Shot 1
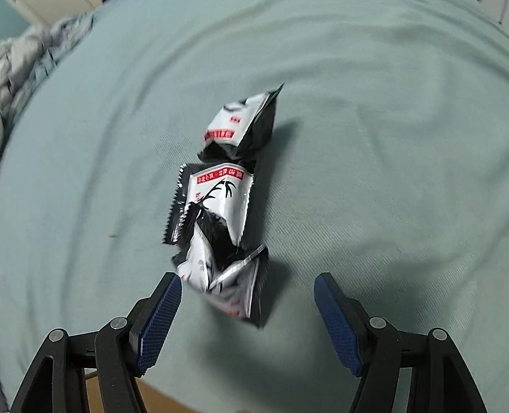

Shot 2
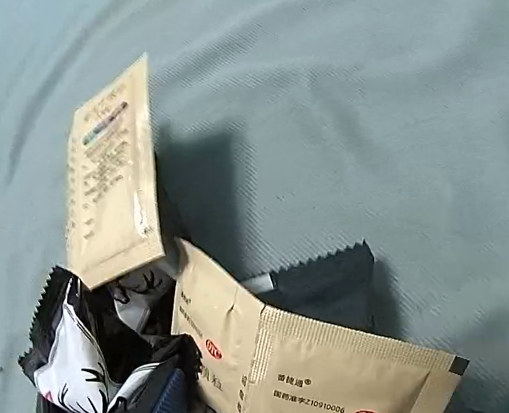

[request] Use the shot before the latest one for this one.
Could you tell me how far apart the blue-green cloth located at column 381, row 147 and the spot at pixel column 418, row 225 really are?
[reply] Approximately 5.2 cm.
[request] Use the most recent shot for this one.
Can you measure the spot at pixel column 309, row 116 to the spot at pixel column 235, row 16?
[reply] Approximately 8.5 cm.
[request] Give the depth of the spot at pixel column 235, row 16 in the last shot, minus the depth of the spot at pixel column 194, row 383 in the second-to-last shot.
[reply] 8.9 cm.
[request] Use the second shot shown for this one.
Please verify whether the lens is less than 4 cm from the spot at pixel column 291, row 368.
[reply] No.
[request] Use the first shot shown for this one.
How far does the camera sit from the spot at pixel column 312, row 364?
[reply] Approximately 10.4 cm.
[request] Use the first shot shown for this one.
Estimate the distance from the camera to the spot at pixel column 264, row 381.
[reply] Approximately 10.6 cm.
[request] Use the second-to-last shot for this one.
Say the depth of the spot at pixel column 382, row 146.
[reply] Approximately 12.8 cm.
